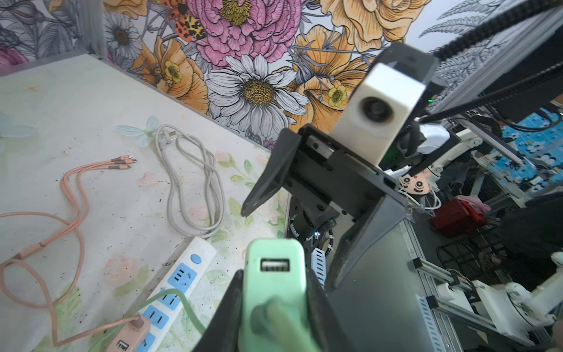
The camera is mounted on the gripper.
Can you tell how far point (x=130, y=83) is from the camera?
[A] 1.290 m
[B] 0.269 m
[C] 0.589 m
[C]

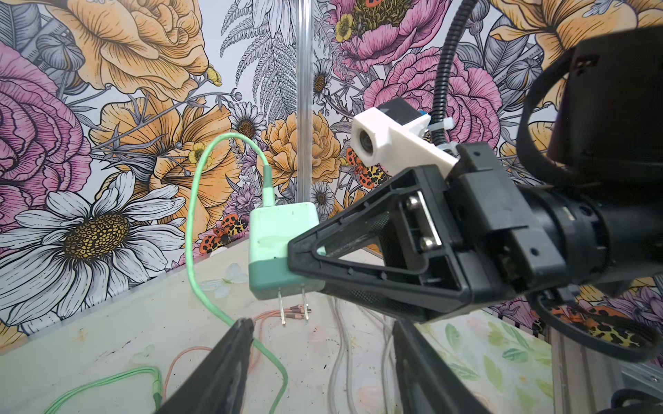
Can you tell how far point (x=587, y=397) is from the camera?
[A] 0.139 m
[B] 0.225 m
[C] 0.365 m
[C]

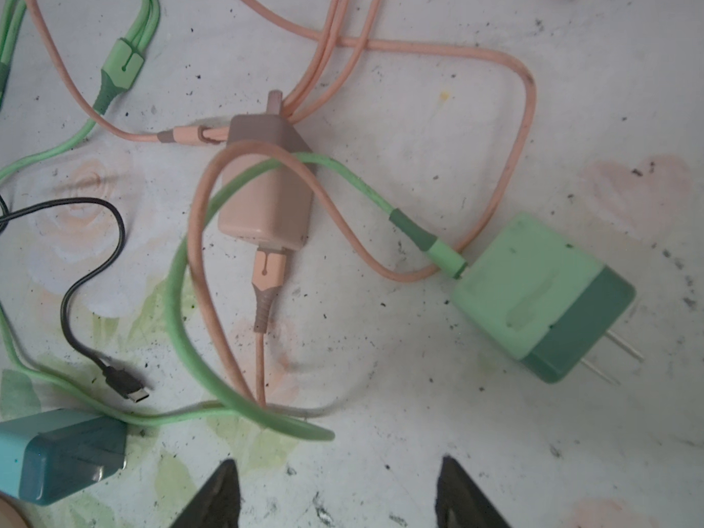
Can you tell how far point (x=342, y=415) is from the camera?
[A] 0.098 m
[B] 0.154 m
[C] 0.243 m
[B]

